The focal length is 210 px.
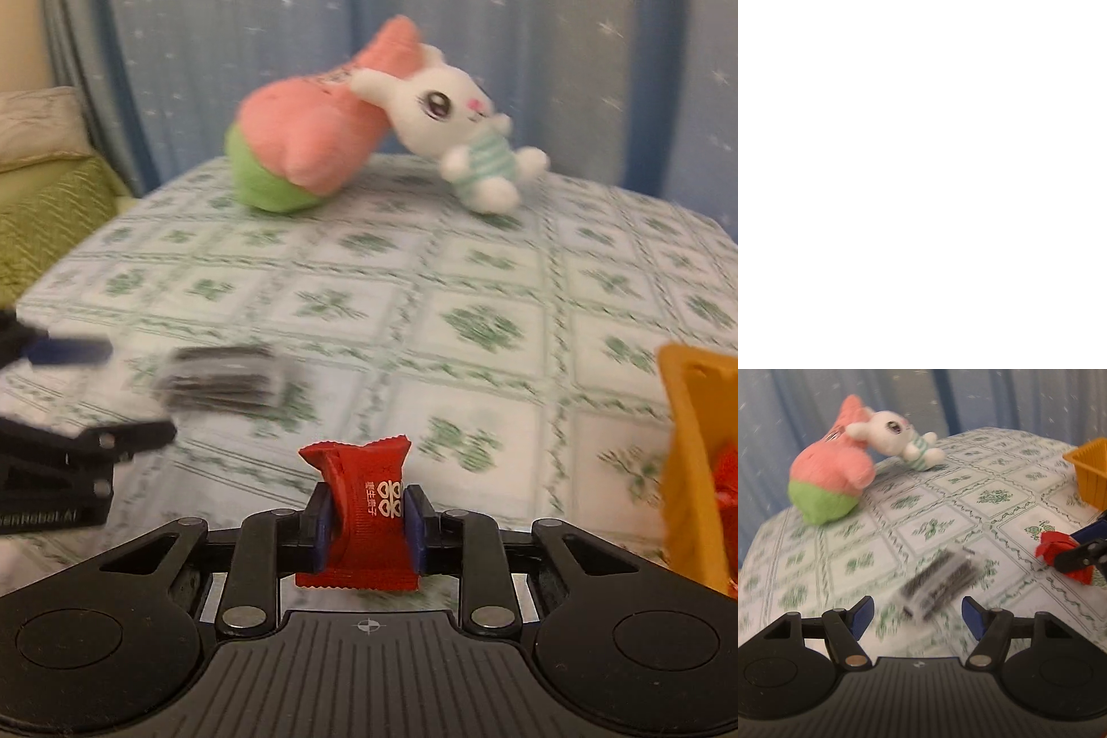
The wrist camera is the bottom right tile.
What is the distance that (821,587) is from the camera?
0.767 feet

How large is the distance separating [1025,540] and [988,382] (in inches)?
25.84

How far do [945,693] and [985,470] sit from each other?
37.0 cm

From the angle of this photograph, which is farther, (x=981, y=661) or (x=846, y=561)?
(x=846, y=561)

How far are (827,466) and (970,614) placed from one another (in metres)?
0.284

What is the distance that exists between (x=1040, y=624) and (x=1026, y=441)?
515 millimetres

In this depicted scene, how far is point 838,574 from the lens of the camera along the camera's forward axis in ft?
0.801

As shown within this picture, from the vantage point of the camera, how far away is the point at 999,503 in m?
0.270

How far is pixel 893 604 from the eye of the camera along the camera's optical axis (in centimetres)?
19.8

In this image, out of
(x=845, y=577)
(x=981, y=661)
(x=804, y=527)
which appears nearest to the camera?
(x=981, y=661)

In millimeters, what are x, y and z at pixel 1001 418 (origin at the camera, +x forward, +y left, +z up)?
(651, -303, 510)

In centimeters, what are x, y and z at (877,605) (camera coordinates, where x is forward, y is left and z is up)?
(20.0, 4.4, -5.1)

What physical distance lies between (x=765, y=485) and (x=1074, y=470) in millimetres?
893

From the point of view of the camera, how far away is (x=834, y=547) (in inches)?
11.25

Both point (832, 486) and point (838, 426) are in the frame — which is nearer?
point (832, 486)

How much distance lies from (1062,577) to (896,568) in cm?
17.3

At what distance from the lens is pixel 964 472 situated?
1.179ft

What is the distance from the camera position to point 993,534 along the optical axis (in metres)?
0.233

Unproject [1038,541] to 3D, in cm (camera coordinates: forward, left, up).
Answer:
(21.0, -12.9, 1.3)

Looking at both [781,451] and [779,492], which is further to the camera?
[779,492]

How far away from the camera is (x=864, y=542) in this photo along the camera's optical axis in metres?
0.277

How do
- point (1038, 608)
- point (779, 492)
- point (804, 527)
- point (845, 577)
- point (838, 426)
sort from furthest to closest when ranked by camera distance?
point (779, 492) > point (804, 527) > point (838, 426) > point (845, 577) > point (1038, 608)

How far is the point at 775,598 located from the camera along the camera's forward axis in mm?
236
